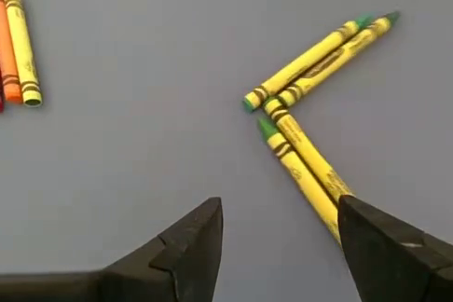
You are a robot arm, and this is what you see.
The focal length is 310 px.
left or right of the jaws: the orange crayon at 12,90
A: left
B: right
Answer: A
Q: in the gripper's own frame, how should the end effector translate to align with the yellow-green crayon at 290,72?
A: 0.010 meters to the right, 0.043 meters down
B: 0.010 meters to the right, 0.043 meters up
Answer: B
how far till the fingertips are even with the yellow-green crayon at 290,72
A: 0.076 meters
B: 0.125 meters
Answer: A
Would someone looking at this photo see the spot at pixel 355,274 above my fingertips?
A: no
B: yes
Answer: A
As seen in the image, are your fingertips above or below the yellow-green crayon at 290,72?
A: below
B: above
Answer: A
